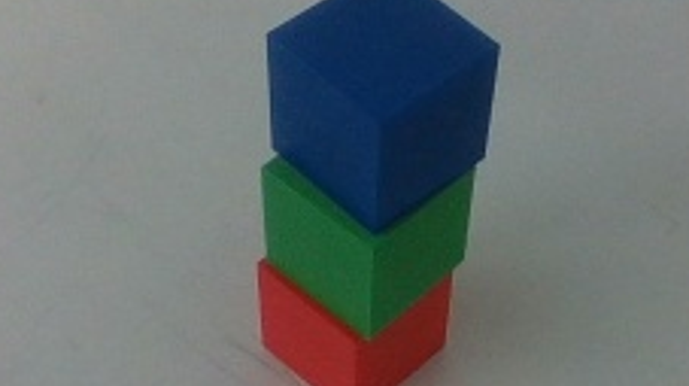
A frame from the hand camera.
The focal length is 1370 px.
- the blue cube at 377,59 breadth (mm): 71
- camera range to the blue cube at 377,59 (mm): 390
